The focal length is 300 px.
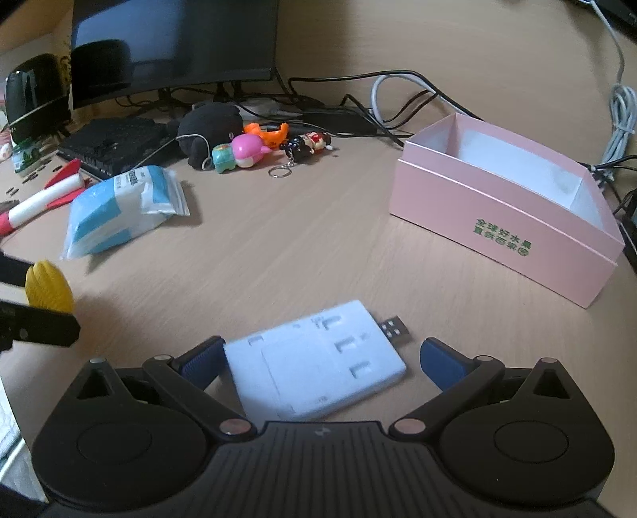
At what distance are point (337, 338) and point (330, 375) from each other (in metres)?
0.020

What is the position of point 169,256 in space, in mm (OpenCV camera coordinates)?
(-119, -11, 208)

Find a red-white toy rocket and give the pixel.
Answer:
[44,199]

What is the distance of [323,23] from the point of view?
14.08 inches

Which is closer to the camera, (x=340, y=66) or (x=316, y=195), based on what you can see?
(x=316, y=195)

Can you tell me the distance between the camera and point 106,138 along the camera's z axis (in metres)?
0.350

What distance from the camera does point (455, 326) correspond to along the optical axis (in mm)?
169

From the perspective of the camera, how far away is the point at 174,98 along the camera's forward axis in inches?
21.03

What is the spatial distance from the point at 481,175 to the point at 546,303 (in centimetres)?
10.9

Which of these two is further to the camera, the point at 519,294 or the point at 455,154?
the point at 455,154

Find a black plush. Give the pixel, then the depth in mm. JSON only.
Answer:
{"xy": [211, 128], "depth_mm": 296}

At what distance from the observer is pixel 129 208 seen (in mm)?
206

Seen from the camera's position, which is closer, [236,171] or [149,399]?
[149,399]

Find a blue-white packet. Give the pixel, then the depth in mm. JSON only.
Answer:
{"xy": [120, 207], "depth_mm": 200}

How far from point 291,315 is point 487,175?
16.4 cm

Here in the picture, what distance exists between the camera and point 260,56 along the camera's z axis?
1.021 feet

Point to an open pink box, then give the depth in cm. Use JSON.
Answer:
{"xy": [498, 223], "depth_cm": 19.3}

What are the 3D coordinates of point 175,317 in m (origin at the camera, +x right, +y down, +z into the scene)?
(-0.092, 0.029, 0.168)

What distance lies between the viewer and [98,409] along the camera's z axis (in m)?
0.048

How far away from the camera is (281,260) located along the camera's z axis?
207mm

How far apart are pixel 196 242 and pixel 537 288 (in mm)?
274
